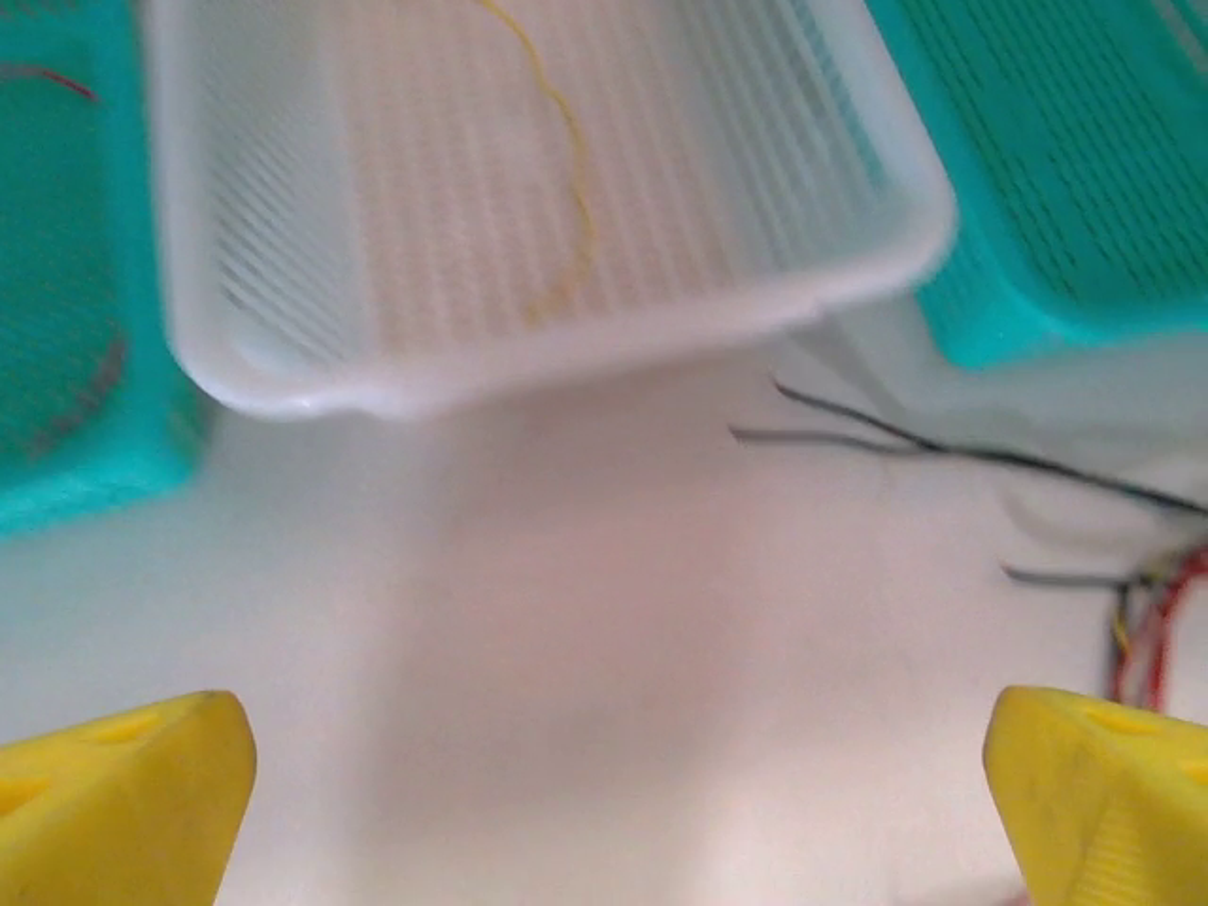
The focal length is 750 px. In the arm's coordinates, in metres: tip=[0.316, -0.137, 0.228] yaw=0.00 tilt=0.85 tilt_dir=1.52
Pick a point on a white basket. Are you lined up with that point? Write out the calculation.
White basket: at (370, 216)
Where the gripper would land, going straight down: (589, 756)
Error right in the picture ≈ -0.108 m
Error up in the picture ≈ 0.246 m
Picture right, in the arm's axes = (cos(yaw), sin(yaw)) = (cos(0.00), sin(0.00)) = (1.000, 0.000)
Picture up, in the arm's axes = (-sin(yaw), cos(yaw)) = (0.000, 1.000)
Move = error right × picture right + error up × picture up = -0.108 × (1.000, 0.000) + 0.246 × (0.000, 1.000) = (-0.108, 0.246) m
New position = tip + move = (0.316, -0.137) + (-0.108, 0.246) = (0.208, 0.109) m
Length of the move = √((-0.108)² + 0.246²) = 0.269 m
Lined up (within 0.02 m)? 0.269 ≥ 0.02, so no
